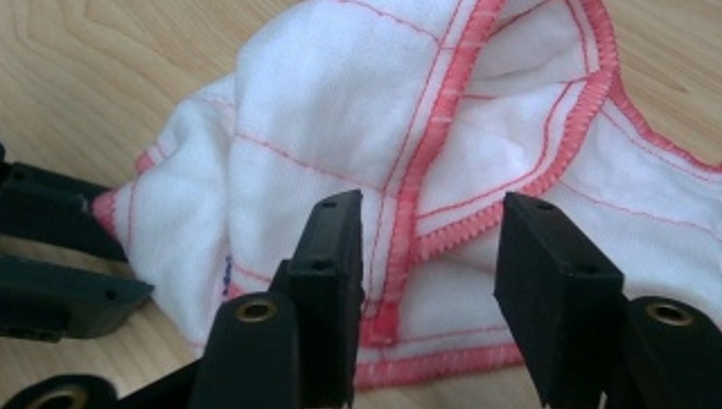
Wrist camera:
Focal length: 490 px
Report the depth value at pixel [251, 41]. Report lengths in cm. Maybe 14.5 centimetres.
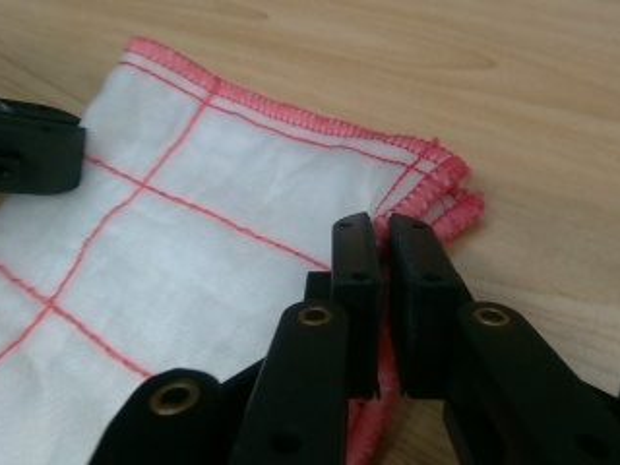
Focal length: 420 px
Report the depth value at pixel [388, 252]. Report lengths in cm. Maybe 9.4 centimetres.
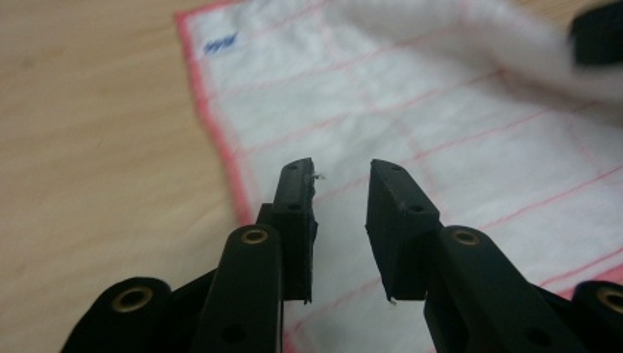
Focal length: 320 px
Report the depth value at pixel [287, 115]. Report lengths in cm. Maybe 19.0 centimetres.
